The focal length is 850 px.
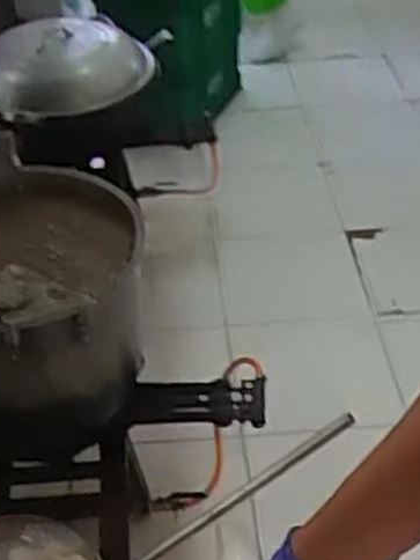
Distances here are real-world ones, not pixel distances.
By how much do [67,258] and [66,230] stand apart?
81mm

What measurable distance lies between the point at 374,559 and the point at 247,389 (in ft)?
3.241

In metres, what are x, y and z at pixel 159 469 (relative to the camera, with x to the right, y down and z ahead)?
(-0.110, 0.407, 1.807)

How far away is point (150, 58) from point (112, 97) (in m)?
0.173

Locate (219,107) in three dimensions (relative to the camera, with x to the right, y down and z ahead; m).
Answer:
(0.028, -0.535, 2.748)

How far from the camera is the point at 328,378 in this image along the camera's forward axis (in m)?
2.081

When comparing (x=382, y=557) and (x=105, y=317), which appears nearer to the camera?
(x=382, y=557)

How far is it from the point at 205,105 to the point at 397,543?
224.1 cm

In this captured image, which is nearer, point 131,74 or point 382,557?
point 382,557

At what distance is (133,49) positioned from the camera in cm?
203.3

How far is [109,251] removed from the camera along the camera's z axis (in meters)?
1.279

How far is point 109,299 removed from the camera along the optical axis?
1.205 m

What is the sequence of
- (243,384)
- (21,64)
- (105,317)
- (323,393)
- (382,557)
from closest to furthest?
1. (382,557)
2. (105,317)
3. (243,384)
4. (21,64)
5. (323,393)

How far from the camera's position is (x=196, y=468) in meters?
1.849

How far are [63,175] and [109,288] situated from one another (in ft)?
0.956

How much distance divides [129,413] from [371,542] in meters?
0.934

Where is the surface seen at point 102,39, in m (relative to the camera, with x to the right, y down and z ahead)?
(-0.253, -0.557, 2.073)

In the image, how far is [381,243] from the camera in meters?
2.550

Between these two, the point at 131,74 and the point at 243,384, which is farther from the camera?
the point at 131,74

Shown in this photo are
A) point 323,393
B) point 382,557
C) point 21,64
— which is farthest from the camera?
point 323,393

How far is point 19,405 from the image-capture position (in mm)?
1245

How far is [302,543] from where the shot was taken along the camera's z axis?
52.5 cm

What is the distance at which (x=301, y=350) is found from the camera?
2.081 metres
